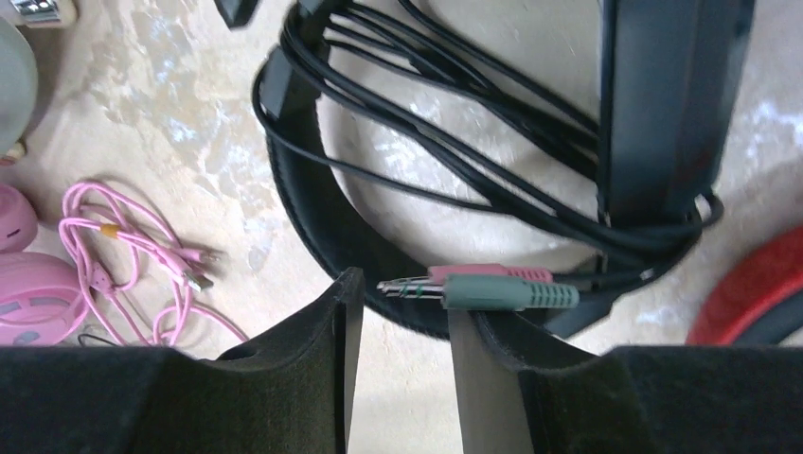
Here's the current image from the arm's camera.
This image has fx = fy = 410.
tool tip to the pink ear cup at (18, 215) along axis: 13 cm
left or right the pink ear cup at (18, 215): left
